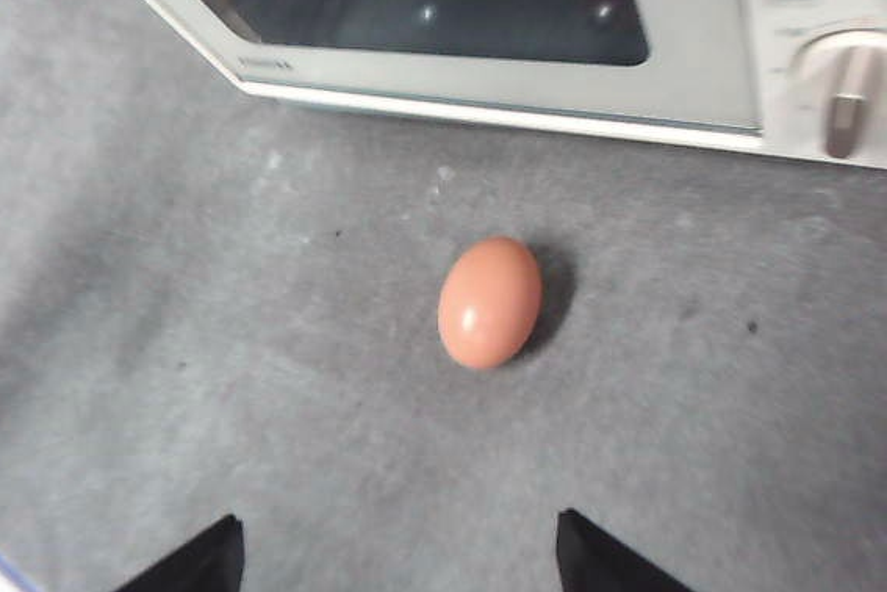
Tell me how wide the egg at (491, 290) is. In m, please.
The egg at (491, 290) is approximately 0.043 meters in width.
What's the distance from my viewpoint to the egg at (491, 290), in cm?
The egg at (491, 290) lies at roughly 29.3 centimeters from the camera.
